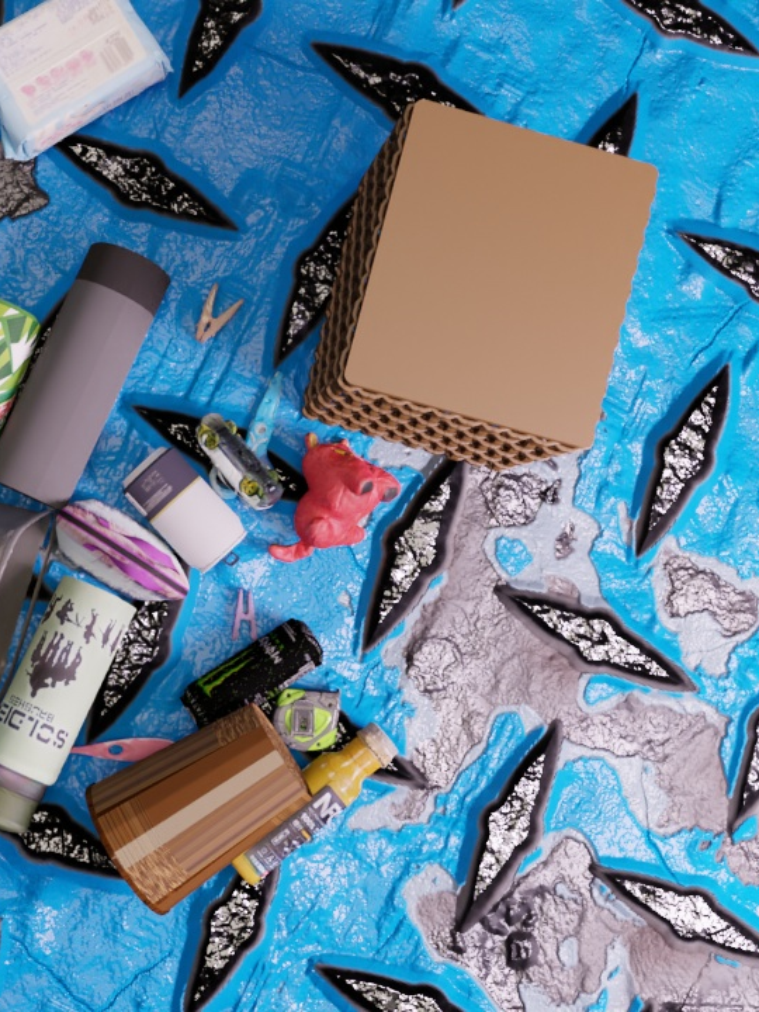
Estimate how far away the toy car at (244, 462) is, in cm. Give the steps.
Opposite edges: (198, 423), (270, 507)
Actual span ~ 10.4 cm
Apparent span = sqrt((270 - 198)**2 + (507 - 423)**2) = 111 px
Focal length ~ 1290 px
Depth = focal length * actual span / apparent span = 1290 * 10.4 / 111 = 120.9 cm
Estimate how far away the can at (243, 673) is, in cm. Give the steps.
Opposite edges: (189, 712), (314, 635)
Actual span ~ 13.8 cm
Apparent span = sqrt((314 - 189)**2 + (712 - 635)**2) = 147 px
Depth = focal length * actual span / apparent span = 1290 * 13.8 / 147 = 121.1 cm
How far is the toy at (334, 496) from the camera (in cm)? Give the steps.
Opposite edges: (342, 439), (301, 558)
Actual span ~ 12.0 cm
Apparent span = sqrt((342 - 301)**2 + (558 - 439)**2) = 126 px
Depth = focal length * actual span / apparent span = 1290 * 12.0 / 126 = 122.9 cm
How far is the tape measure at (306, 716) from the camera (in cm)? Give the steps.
Opposite edges: (272, 717), (340, 717)
Actual span ~ 6.4 cm
Apparent span = 340 - 272 = 68 px
Depth = focal length * actual span / apparent span = 1290 * 6.4 / 68 = 121.4 cm
